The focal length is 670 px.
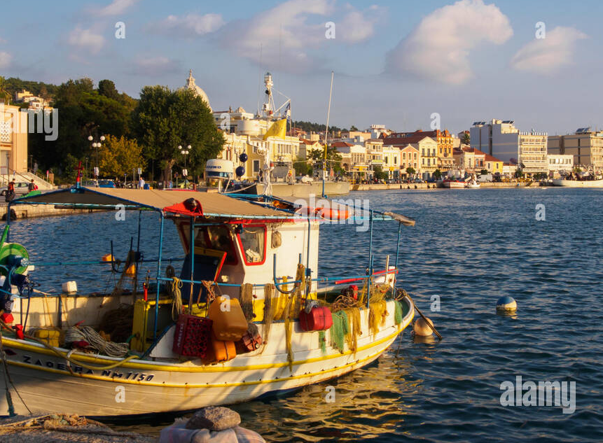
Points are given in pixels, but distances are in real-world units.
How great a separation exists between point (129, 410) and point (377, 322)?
20.1 feet

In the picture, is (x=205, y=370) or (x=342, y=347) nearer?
(x=205, y=370)

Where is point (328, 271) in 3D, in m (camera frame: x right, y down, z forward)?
(1.14, 2.10, 27.86)

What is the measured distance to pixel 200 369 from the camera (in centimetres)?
1227

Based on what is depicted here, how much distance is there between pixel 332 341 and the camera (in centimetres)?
1439

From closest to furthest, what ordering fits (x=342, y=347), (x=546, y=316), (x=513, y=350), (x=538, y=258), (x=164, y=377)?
(x=164, y=377) < (x=342, y=347) < (x=513, y=350) < (x=546, y=316) < (x=538, y=258)

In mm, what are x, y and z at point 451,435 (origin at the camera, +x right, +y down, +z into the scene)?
(2783, 3979, 12252)

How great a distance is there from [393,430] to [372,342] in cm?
331

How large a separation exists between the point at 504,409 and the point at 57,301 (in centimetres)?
942

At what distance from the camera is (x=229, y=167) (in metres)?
17.3

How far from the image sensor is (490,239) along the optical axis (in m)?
45.9

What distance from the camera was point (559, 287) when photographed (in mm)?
26517

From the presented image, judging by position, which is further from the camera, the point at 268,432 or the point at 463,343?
the point at 463,343

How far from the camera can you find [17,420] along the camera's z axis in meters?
10.6

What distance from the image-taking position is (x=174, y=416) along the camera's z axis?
12549 mm

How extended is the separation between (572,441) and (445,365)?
5016 millimetres

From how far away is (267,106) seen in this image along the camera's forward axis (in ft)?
106

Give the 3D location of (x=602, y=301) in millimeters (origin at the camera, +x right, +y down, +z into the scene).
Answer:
(10814, 2889, 23624)

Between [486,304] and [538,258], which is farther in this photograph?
[538,258]

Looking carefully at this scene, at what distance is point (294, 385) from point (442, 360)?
4862 mm

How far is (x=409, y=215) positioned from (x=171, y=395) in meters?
59.0

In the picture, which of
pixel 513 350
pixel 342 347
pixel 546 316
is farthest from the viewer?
pixel 546 316

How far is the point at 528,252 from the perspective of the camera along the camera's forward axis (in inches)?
1518
